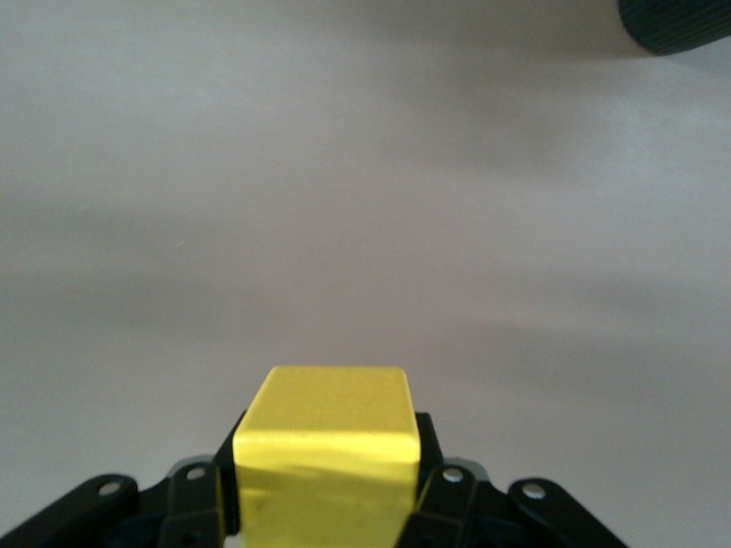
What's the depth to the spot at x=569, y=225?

about 15.9 inches

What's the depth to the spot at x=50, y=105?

about 15.8 inches

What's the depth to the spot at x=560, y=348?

about 17.2 inches

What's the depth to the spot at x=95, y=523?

about 3.9 inches

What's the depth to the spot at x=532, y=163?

about 15.5 inches

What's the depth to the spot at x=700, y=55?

about 14.3 inches

